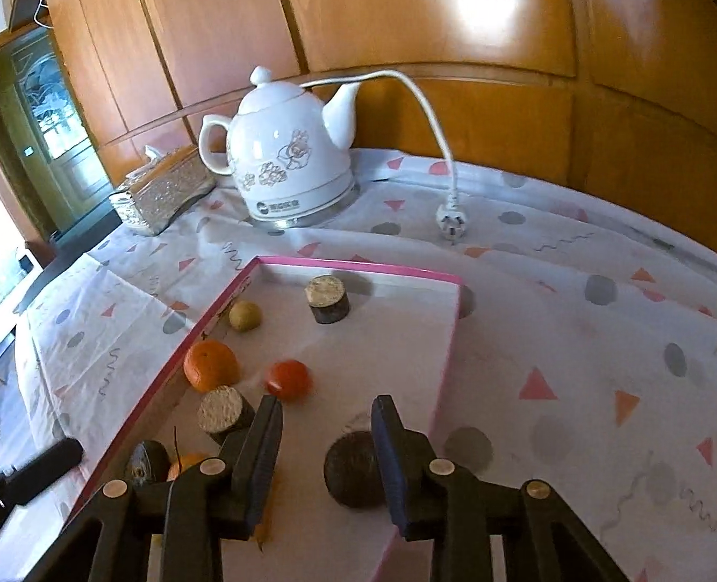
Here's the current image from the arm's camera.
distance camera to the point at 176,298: 324 millimeters
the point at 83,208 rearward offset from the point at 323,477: 2761 millimeters
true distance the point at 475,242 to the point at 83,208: 4456 millimeters
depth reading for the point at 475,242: 313 millimeters
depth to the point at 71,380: 254 millimeters
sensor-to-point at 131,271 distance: 406 millimeters
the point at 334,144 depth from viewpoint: 353 millimeters
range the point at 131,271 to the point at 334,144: 341 millimeters
